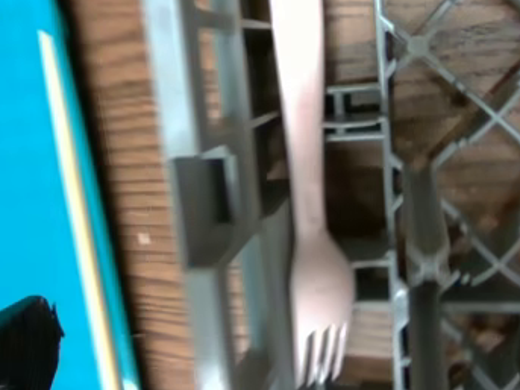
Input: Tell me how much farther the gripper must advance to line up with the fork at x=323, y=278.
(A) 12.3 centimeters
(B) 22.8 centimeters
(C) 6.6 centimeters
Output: (C) 6.6 centimeters
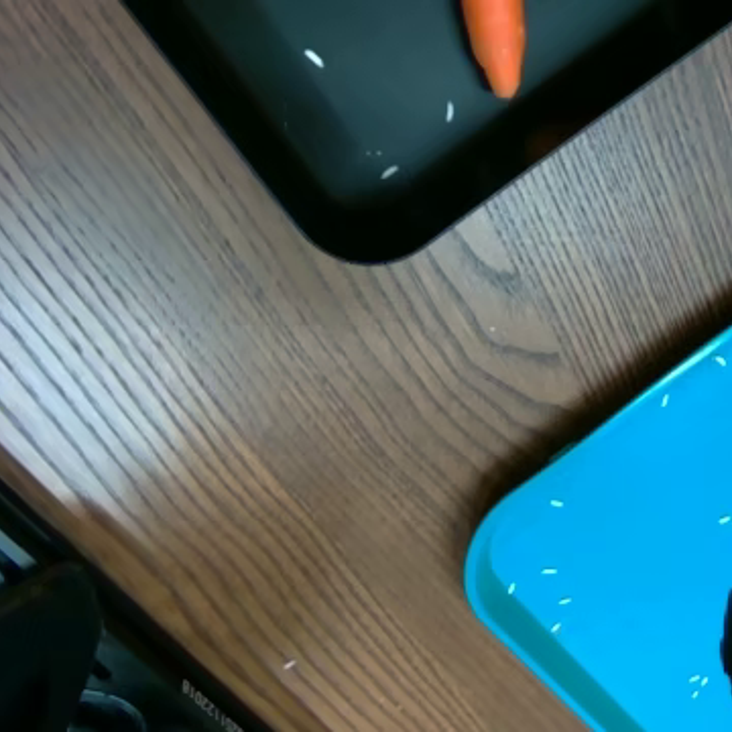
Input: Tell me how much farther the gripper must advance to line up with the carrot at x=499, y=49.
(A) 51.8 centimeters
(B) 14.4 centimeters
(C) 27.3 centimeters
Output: (B) 14.4 centimeters
